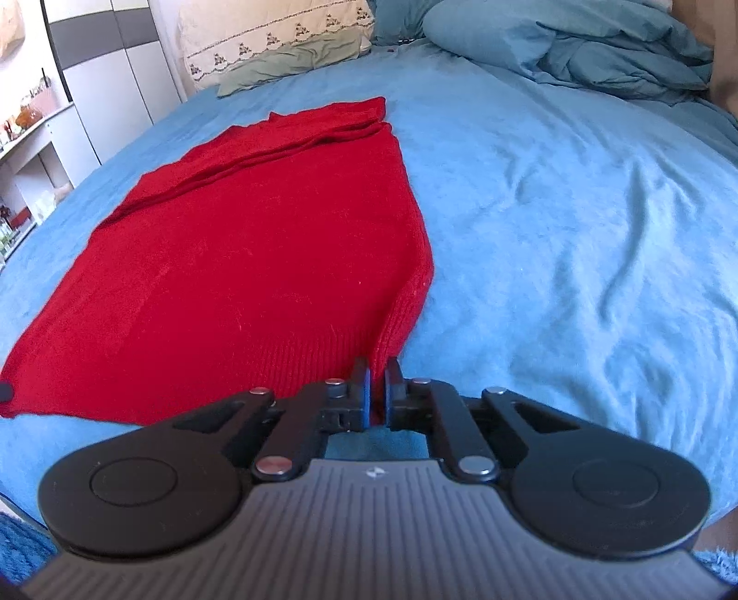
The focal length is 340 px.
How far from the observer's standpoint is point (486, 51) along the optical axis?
0.496 m

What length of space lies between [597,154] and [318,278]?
1.001ft

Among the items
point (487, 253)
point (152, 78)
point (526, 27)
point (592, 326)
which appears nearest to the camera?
point (592, 326)

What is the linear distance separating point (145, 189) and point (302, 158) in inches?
9.39

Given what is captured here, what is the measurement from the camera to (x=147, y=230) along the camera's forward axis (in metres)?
0.315

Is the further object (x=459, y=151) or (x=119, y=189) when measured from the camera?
(x=119, y=189)

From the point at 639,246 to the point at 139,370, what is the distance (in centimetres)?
33.3

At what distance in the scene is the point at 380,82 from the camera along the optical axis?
2.266 feet

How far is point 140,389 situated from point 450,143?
359mm

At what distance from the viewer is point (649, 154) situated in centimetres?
26.1

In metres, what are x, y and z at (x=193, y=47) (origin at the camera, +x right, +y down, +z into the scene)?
(-0.947, -1.280, 1.248)

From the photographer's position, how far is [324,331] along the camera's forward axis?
6.67 inches

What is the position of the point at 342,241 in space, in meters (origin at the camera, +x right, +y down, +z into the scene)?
(-0.021, -0.034, 0.220)

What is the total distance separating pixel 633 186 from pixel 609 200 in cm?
4.7

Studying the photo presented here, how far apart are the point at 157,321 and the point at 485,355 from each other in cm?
20.4

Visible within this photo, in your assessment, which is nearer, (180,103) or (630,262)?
(630,262)

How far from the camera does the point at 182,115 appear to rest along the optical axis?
1.170 metres

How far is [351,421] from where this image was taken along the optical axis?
90 mm

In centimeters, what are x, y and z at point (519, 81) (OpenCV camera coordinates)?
(24.5, -36.2, 46.7)

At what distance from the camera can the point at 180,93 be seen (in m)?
1.402

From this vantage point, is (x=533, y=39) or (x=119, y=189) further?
(x=119, y=189)

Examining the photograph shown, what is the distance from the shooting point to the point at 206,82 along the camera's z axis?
4.513 ft

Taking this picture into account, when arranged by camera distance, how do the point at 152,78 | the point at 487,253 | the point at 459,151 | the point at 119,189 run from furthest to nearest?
1. the point at 152,78
2. the point at 119,189
3. the point at 459,151
4. the point at 487,253
